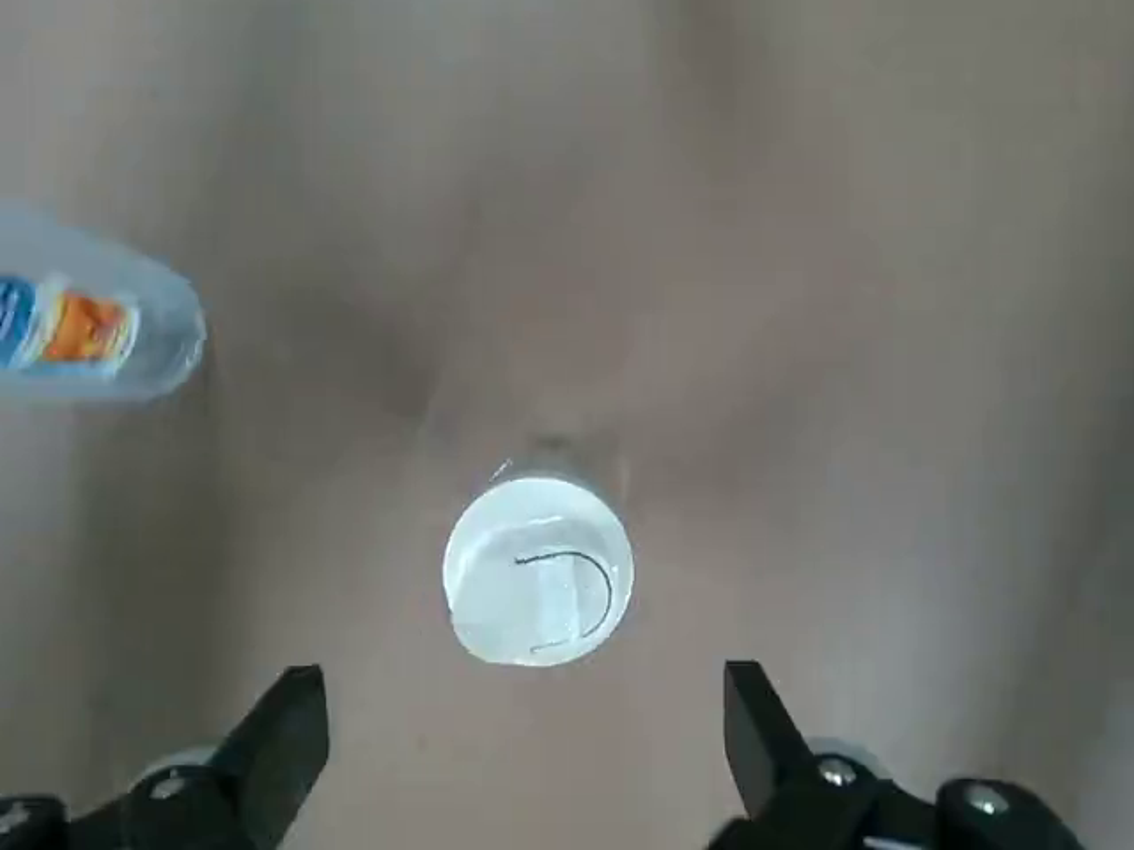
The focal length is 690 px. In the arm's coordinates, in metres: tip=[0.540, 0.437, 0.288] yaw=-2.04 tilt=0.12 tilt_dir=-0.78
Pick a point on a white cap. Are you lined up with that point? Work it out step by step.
White cap: at (534, 588)
Spot straight below the gripper: (533, 634)
Error right in the picture ≈ 0.001 m
Error up in the picture ≈ 0.012 m
Picture right, in the arm's axes = (cos(yaw), sin(yaw)) = (cos(-2.04), sin(-2.04)) = (-0.452, -0.892)
Picture up, in the arm's axes = (-sin(yaw), cos(yaw)) = (0.892, -0.452)
Move = error right × picture right + error up × picture up = 0.001 × (-0.452, -0.892) + 0.012 × (0.892, -0.452) = (0.010, -0.006) m
Target = tip + move = (0.540, 0.437) + (0.010, -0.006) = (0.550, 0.431) m
Length of the move = √(0.010² + (-0.006)²) = 0.012 m
Lined up (within 0.02 m)? 0.012 < 0.02, so yes
